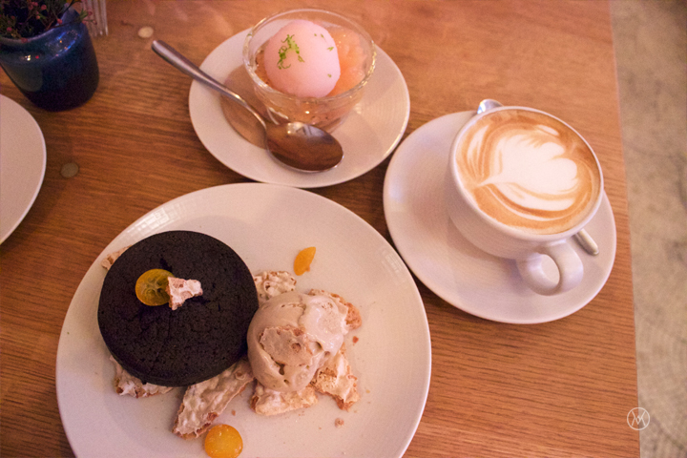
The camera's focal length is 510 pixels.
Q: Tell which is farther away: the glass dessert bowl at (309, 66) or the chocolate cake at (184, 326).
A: the glass dessert bowl
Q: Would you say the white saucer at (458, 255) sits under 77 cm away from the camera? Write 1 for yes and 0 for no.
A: 1
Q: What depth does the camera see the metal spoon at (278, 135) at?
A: 37 cm
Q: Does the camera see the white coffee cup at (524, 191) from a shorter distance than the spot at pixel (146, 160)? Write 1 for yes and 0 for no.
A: 1
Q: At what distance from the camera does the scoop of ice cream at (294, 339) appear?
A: 28 cm
